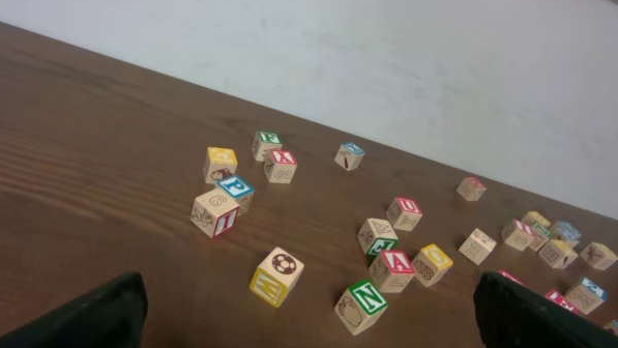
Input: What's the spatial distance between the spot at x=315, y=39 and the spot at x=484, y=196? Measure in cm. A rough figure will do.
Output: 42
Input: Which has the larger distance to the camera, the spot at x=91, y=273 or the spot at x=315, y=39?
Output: spot at x=315, y=39
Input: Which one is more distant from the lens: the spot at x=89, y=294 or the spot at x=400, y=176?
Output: spot at x=400, y=176
